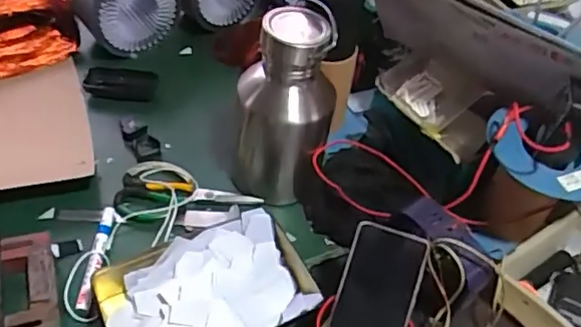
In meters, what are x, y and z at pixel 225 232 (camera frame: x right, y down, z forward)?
(-0.074, 0.078, 0.651)

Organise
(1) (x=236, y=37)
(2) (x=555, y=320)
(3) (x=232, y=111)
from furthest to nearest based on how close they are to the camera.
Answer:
(1) (x=236, y=37) > (3) (x=232, y=111) > (2) (x=555, y=320)

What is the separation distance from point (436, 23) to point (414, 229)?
0.289 meters

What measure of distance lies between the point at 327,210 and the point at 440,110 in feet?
0.715

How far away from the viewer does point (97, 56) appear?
937 millimetres

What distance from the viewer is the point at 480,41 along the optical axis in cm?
72.7

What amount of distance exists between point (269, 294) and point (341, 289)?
0.278 feet

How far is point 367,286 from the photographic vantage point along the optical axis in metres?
0.604

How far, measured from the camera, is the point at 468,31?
2.416ft

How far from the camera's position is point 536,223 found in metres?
0.741

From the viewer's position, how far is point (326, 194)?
0.734 metres

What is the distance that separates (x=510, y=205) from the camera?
28.97 inches

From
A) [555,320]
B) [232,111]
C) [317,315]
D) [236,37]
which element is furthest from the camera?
[236,37]

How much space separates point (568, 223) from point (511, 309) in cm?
15.3

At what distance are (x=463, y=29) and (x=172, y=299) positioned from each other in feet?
1.589

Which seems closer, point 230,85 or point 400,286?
point 400,286

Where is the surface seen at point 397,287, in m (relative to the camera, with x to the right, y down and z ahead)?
(0.111, 0.129, 0.599)

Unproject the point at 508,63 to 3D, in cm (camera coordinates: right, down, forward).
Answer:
(27.2, -12.5, 73.4)

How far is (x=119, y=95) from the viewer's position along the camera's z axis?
0.882 metres

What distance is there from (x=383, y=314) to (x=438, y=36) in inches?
15.33

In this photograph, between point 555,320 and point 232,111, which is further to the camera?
point 232,111

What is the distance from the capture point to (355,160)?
76.8 centimetres

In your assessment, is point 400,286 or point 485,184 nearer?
point 400,286
